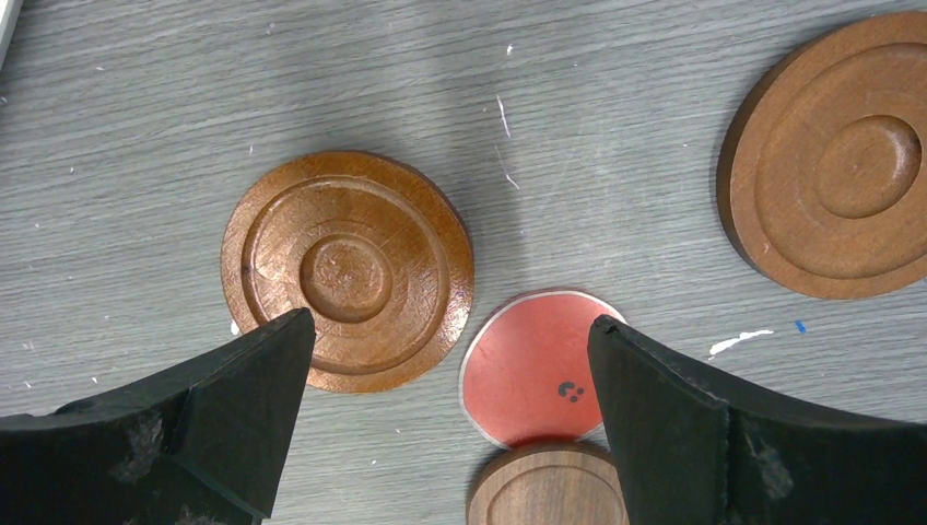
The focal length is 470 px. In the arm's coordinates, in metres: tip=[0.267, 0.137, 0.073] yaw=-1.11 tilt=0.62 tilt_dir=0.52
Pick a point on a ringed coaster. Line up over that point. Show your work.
Ringed coaster: pixel (822, 179)
Where the gripper would land: (455, 279)
Gap right in the picture ~ 0.149 m
Gap up in the picture ~ 0.042 m
Picture right, in the arm's axes = (cos(yaw), sin(yaw)) = (cos(-1.11), sin(-1.11)) = (0.445, -0.896)
Picture up, in the arm's axes = (-sin(yaw), cos(yaw)) = (0.896, 0.445)
Move = gap right * picture right + gap up * picture up = 0.149 * (0.445, -0.896) + 0.042 * (0.896, 0.445) = (0.104, -0.115) m
Target = tip + move = (0.267, 0.137) + (0.104, -0.115) = (0.371, 0.022) m
Distance to move = sqrt(0.104**2 + (-0.115)**2) = 0.155 m
Lined up already (within 0.02 m)? 0.155 >= 0.02, so no
